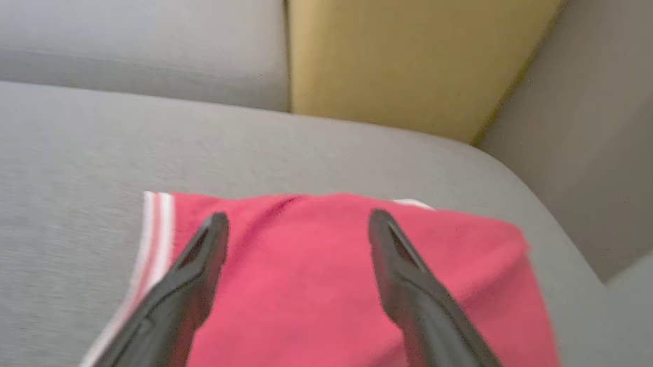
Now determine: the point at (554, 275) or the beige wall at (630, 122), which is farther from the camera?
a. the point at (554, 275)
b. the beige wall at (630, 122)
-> b
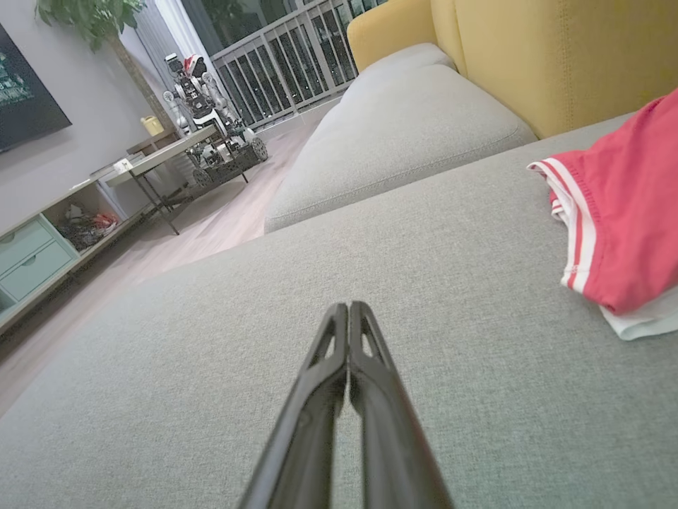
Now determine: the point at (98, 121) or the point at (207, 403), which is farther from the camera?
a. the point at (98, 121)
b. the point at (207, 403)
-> a
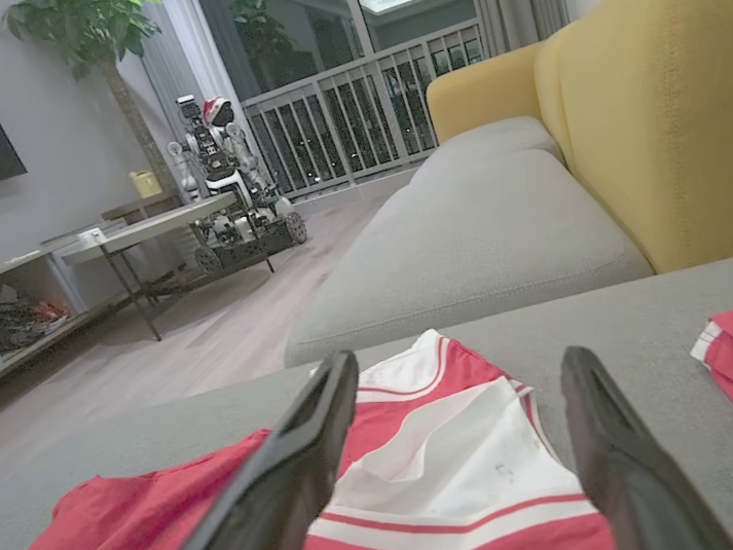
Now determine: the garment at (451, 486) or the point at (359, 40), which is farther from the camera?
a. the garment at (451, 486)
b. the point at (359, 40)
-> b
